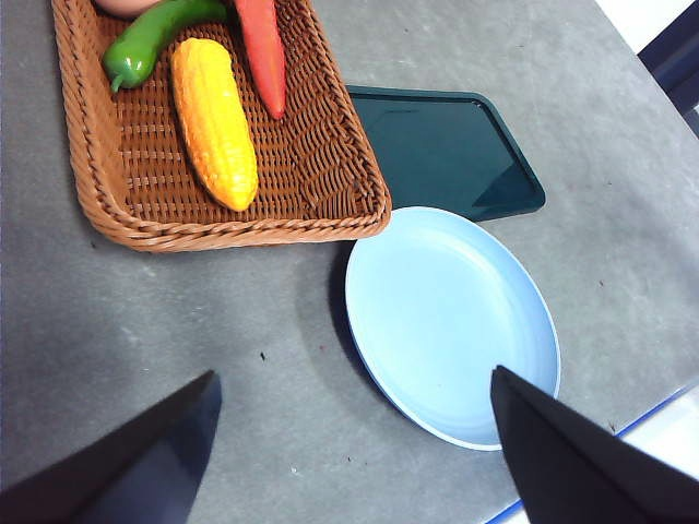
If the camera's axes are x right, y down, z forward, what are the coordinates of the green pepper relative to the camera, in cm?
(-15.6, -13.9, 34.1)
What is the 3D position of the yellow-orange corn relative to the camera, given as x, y, z in cm with axes x right, y down, z forward?
(-10.1, -10.9, 33.5)
